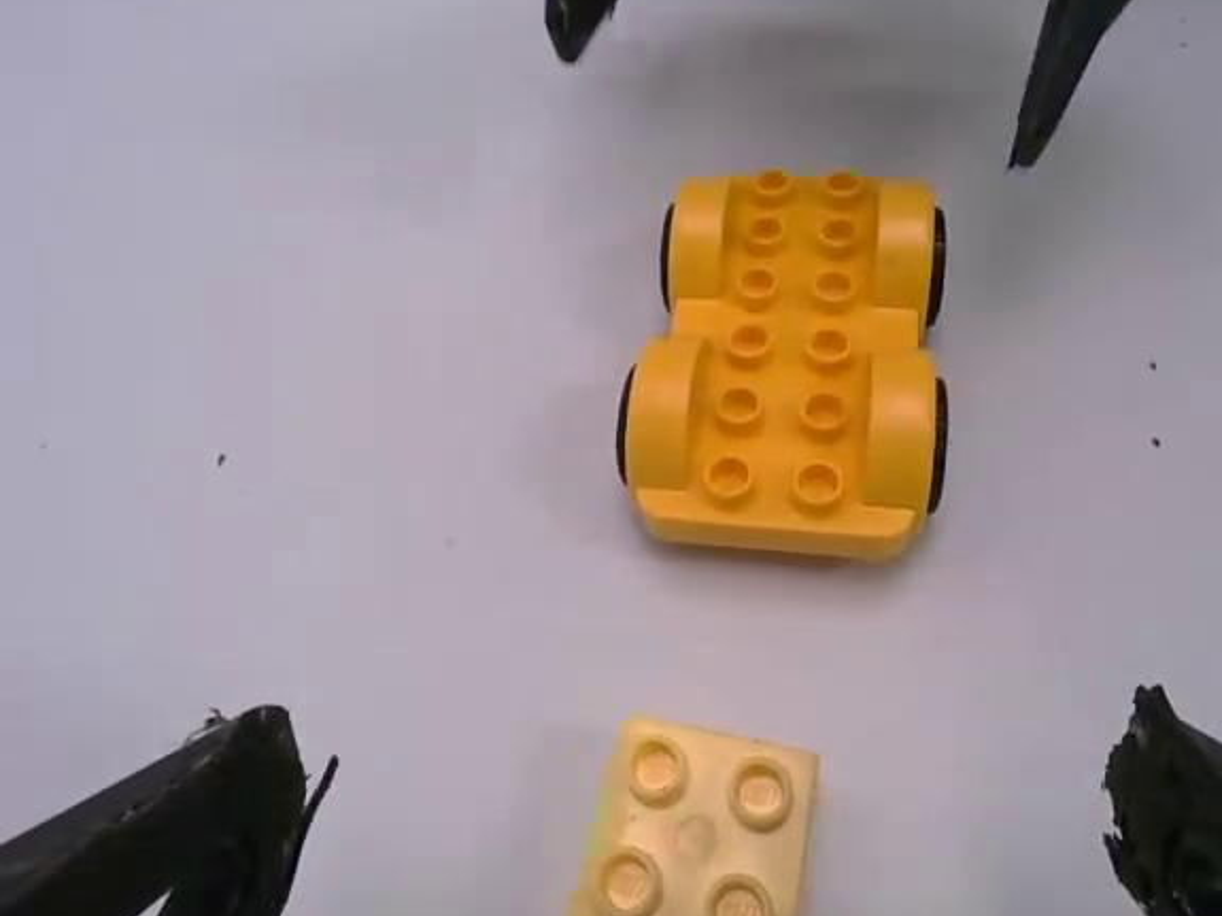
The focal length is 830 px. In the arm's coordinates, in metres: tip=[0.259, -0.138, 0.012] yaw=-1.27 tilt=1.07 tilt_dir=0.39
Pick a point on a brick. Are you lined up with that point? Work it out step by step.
Brick: at (696, 846)
Going straight down, the gripper lands at: (739, 820)
Error right in the picture ≈ -0.006 m
Error up in the picture ≈ -0.003 m
Picture right, in the arm's axes = (cos(yaw), sin(yaw)) = (cos(-1.27), sin(-1.27)) = (0.296, -0.955)
Picture up, in the arm's axes = (-sin(yaw), cos(yaw)) = (0.955, 0.296)
Move = error right × picture right + error up × picture up = -0.006 × (0.296, -0.955) + (-0.003) × (0.955, 0.296) = (-0.005, 0.005) m
Goal = tip + move = (0.259, -0.138) + (-0.005, 0.005) = (0.254, -0.133) m
Distance to move = √((-0.005)² + 0.005²) = 0.007 m
Lined up (within 0.02 m)? 0.007 < 0.02, so yes
